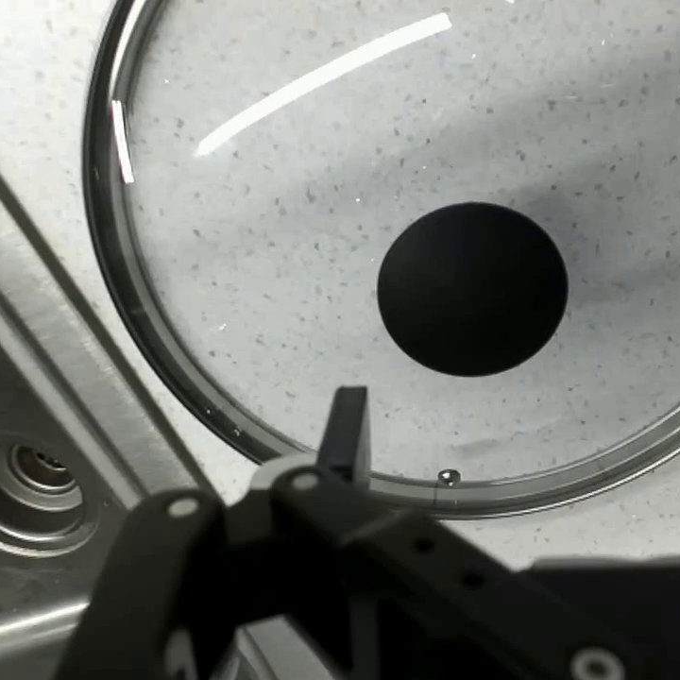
check: width of the knob located at 472,290 < 20 mm?
=> No
